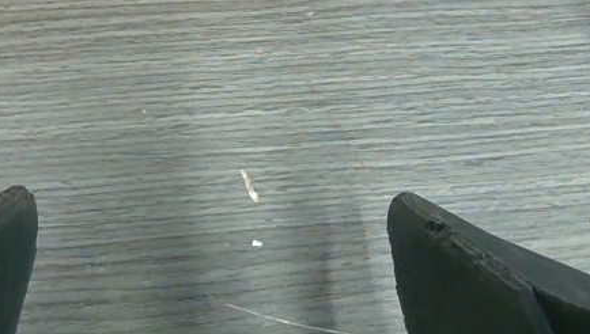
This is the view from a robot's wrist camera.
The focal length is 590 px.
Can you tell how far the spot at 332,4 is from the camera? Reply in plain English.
The camera is separated from the spot at 332,4 by 20.0 centimetres.
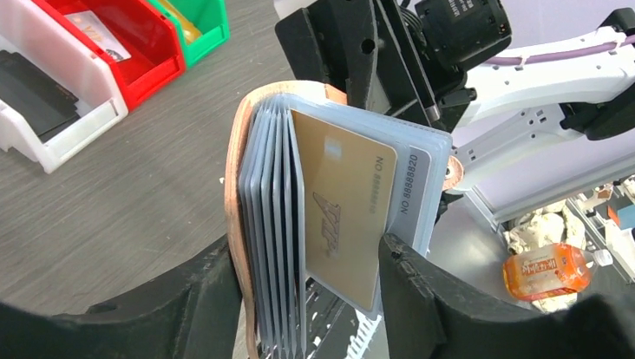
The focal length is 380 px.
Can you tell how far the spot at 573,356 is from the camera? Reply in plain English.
The camera is separated from the spot at 573,356 by 4.0 centimetres.
